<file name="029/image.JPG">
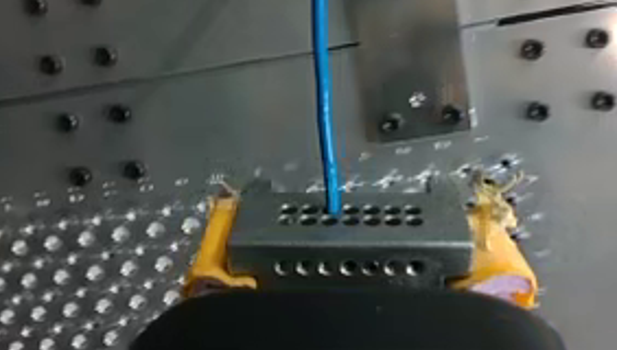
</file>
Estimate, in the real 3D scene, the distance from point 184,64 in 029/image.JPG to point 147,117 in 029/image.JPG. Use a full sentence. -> Going straight from point 184,64 in 029/image.JPG to point 147,117 in 029/image.JPG covers 1.4 inches.
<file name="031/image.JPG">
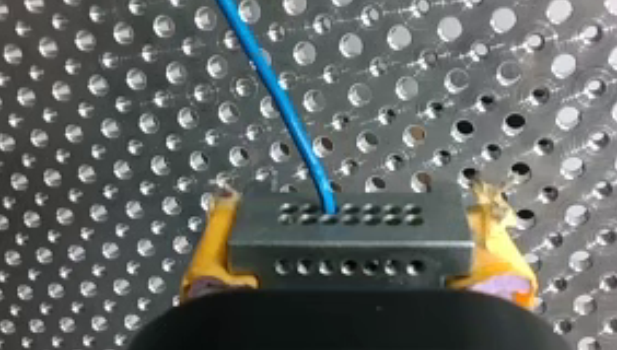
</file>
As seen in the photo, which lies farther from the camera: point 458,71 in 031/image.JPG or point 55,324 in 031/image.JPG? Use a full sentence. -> Of point 458,71 in 031/image.JPG and point 55,324 in 031/image.JPG, the one with the larger depth is point 55,324 in 031/image.JPG.
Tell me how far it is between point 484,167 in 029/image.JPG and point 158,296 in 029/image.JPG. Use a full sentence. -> In the real scene, point 484,167 in 029/image.JPG and point 158,296 in 029/image.JPG are separated by 7.6 inches, point to point.
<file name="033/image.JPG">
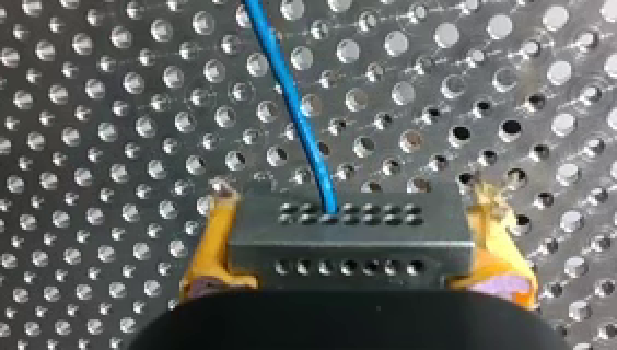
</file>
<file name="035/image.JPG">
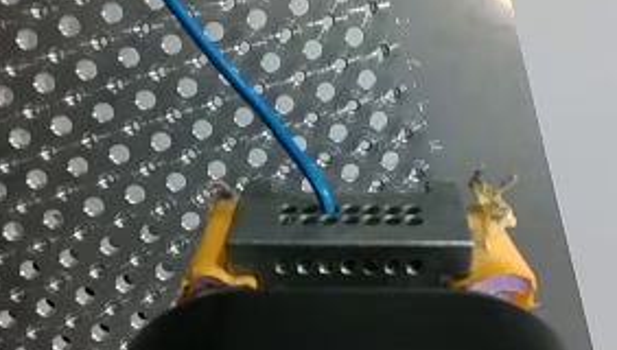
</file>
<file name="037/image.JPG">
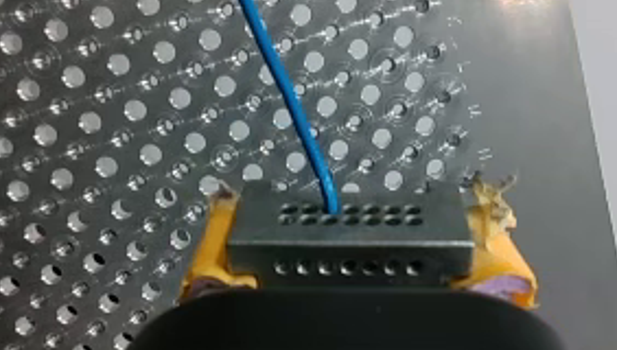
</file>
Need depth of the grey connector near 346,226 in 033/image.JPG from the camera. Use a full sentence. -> Measured from the camera, the grey connector near 346,226 in 033/image.JPG is 4.6 inches away.
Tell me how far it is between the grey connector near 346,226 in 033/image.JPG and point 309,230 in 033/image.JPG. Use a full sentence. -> The distance separating the grey connector near 346,226 in 033/image.JPG and point 309,230 in 033/image.JPG is roughly 0.3 inches.
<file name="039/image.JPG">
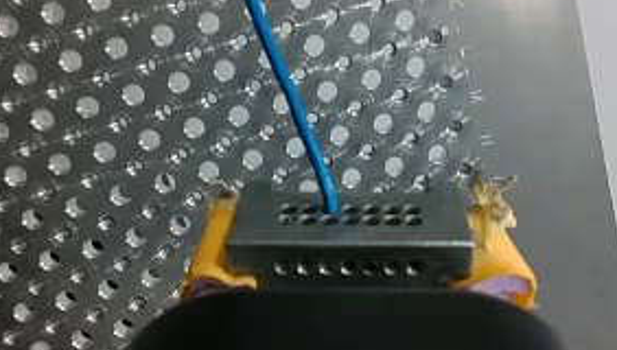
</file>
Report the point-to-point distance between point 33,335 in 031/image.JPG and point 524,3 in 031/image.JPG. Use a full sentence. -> Between point 33,335 in 031/image.JPG and point 524,3 in 031/image.JPG, the distance is 12.0 inches.
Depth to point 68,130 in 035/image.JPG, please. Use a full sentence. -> Point 68,130 in 035/image.JPG sits 12.2 inches from the camera.
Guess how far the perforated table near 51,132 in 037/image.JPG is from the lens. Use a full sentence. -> The depth at the perforated table near 51,132 in 037/image.JPG is 11.5 inches.
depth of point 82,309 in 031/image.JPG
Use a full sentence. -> Point 82,309 in 031/image.JPG has a depth from the camera of 14.1 inches.
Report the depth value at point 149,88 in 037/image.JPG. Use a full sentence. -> Point 149,88 in 037/image.JPG sits 11.4 inches from the camera.
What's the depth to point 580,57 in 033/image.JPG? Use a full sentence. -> Measured from the camera, point 580,57 in 033/image.JPG is 9.4 inches away.
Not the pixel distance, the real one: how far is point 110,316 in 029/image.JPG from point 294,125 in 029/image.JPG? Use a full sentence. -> The distance separating point 110,316 in 029/image.JPG and point 294,125 in 029/image.JPG is roughly 6.1 inches.
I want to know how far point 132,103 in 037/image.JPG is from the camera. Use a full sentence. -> The distance from the camera to point 132,103 in 037/image.JPG is 11.4 inches.
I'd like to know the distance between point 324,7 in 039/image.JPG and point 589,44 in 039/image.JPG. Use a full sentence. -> A straight line from point 324,7 in 039/image.JPG to point 589,44 in 039/image.JPG would be 4.7 inches long.
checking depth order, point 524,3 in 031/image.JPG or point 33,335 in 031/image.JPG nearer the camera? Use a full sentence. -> Of the two, point 524,3 in 031/image.JPG and point 33,335 in 031/image.JPG, the one nearest the camera is point 524,3 in 031/image.JPG.
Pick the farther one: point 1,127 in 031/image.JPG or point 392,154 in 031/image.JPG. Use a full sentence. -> Of point 1,127 in 031/image.JPG and point 392,154 in 031/image.JPG, the one with the larger depth is point 1,127 in 031/image.JPG.
